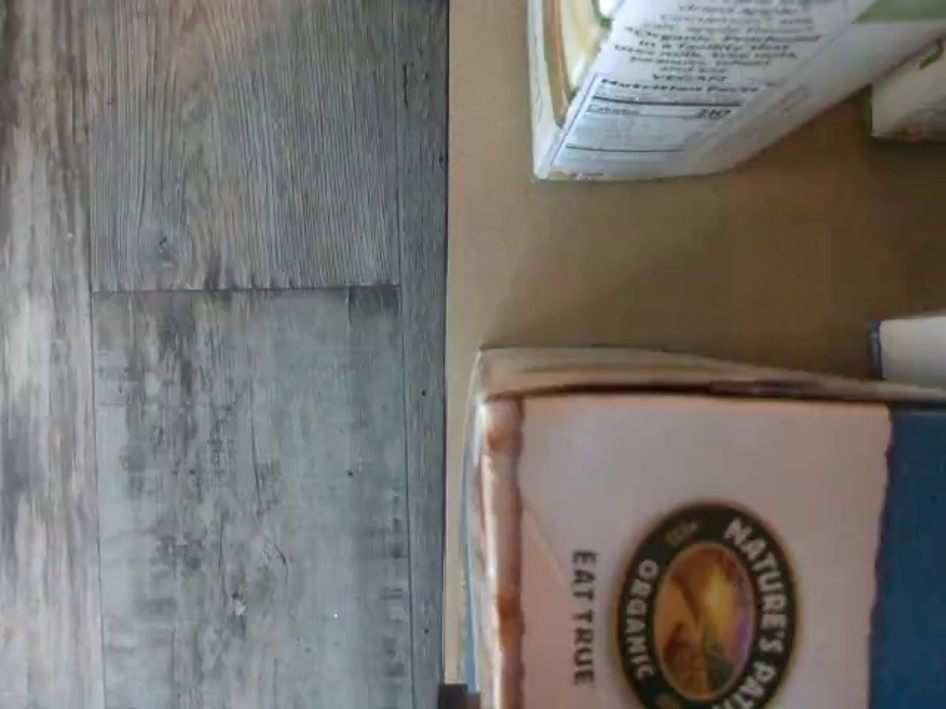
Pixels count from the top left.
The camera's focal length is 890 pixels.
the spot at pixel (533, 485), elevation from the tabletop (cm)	19.7
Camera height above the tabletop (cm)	30.0
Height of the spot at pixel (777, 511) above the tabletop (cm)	19.4
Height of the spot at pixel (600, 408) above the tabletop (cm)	19.7
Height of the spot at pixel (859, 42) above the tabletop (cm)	14.2
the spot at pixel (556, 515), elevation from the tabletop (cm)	19.6
